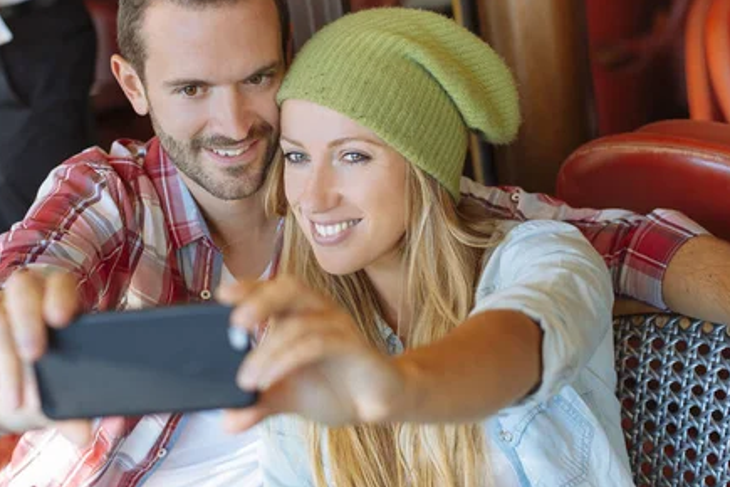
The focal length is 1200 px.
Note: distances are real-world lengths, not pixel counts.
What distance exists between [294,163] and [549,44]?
735 millimetres

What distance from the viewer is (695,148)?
4.99 ft

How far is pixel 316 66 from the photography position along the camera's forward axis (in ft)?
4.81

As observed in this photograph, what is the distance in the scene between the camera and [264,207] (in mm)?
1796

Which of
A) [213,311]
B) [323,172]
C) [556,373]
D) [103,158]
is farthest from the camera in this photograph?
[103,158]

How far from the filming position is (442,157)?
147cm

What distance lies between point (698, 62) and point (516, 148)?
0.69 meters

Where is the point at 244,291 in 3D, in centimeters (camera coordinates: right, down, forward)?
(-8, 3, 83)

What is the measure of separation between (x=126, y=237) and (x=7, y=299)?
0.81 metres

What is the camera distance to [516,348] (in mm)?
1055

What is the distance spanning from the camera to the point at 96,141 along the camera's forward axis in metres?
2.72

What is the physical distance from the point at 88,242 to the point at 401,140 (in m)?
0.47

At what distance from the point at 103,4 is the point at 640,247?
223 cm

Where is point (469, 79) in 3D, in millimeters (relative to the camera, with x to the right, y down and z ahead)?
(128, -202, 1486)

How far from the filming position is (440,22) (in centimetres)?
151

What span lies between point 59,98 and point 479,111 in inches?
51.5

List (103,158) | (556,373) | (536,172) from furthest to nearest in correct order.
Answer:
(536,172)
(103,158)
(556,373)

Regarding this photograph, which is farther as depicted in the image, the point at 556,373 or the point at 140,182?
the point at 140,182

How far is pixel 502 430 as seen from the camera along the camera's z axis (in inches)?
54.0

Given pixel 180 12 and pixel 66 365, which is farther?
pixel 180 12

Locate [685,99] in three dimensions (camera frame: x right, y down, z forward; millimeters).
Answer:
(915, -410, 3454)

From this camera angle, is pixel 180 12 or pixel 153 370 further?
pixel 180 12

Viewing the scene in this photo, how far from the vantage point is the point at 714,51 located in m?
2.54
